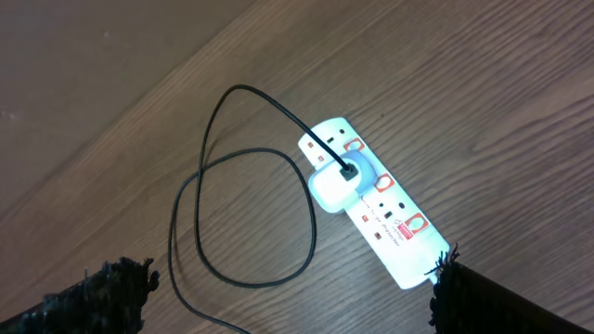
**Question:** What advance is still needed to bring the fingertips level with the white adapter seen at <330, 189>?
**Answer:** 20 cm

**Question:** Left or right: which way must the jaws travel to line up with the white adapter seen at <330, 189>?
**Answer:** Right

